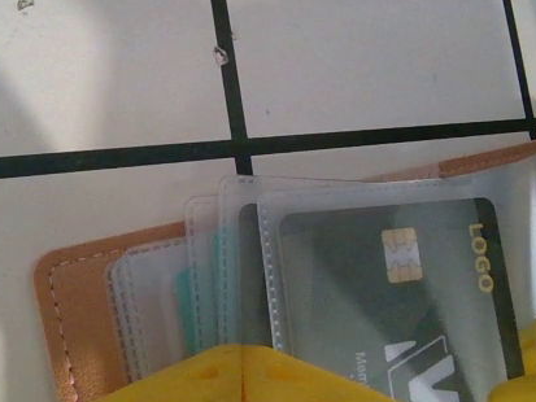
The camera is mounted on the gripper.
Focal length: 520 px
Q1. Which direction, left or right, aligns the end effector with the card at (387, 276)?
A1. Right

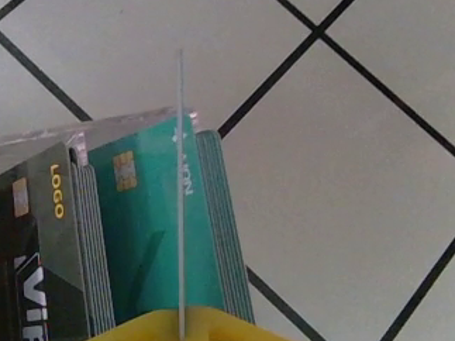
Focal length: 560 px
Q2. Which direction, left or right, aligns the end effector with the black card at (34, 255)?
A2. Left

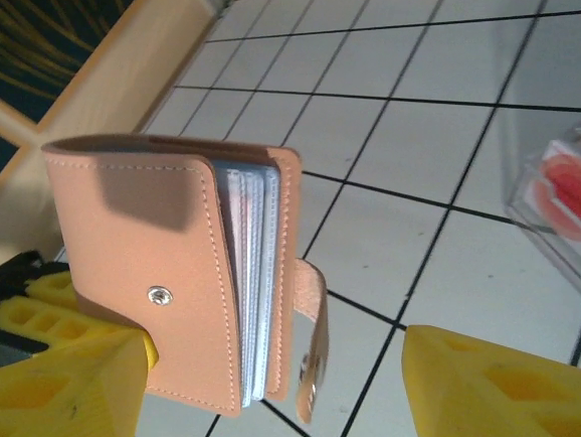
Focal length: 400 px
Q3. Which direction, left or right, aligns the end effector with the brown card holder at (144, 249)?
A3. Left

